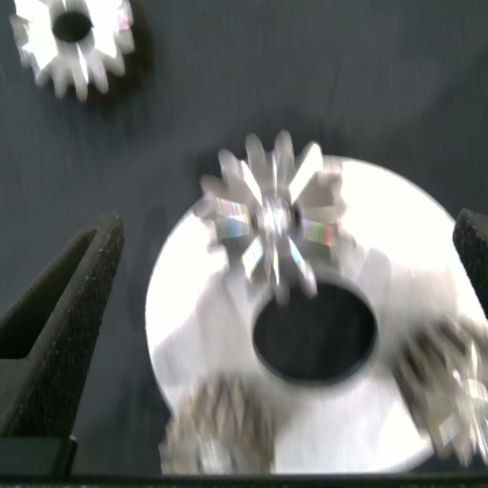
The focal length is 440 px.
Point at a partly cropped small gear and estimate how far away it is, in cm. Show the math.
Pixel: (220, 441)
Opposite edges: (167, 425), (271, 425)
Size in the image = 271 − 167 = 104 px
True size ≈ 4.1 cm
Distance from the camera = focal length × true size / size in the image = 440 × 4.1 / 104 = 17.3 cm
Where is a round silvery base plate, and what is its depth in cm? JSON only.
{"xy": [346, 431], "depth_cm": 18.2}
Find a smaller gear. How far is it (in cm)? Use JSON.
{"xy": [461, 393], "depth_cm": 15.0}
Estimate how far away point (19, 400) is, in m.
0.070
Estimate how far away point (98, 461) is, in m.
0.205
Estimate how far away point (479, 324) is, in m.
0.167
